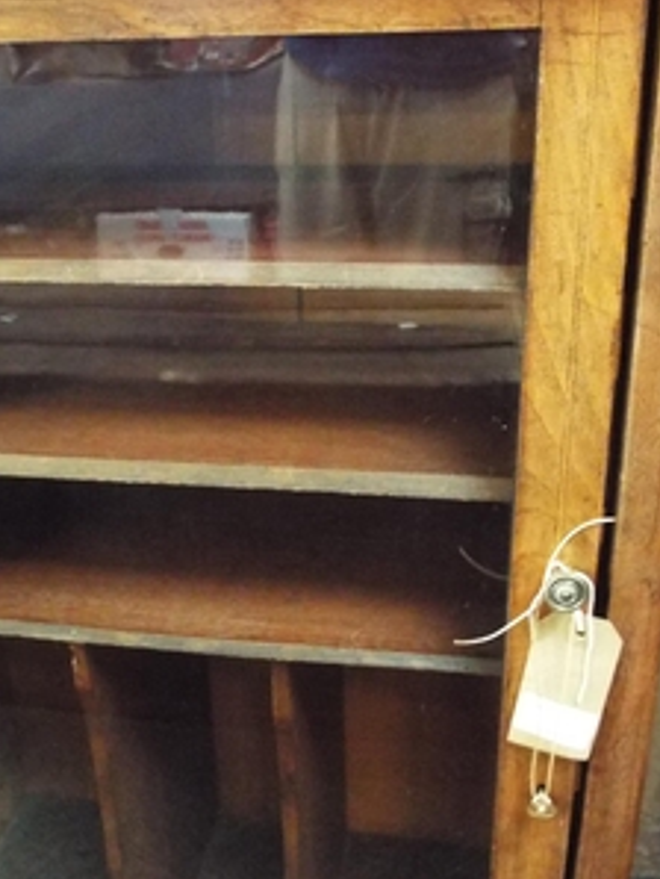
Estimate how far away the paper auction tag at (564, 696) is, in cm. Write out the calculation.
Opposite edges: (592, 616), (555, 757)
Real size ≈ 8.3 cm
Size in the image = √((592 − 555)² + (757 − 616)²) = 146 px
Focal length ≈ 1120 px
Depth = focal length × real size / size in the image = 1120 × 8.3 / 146 = 63.7 cm
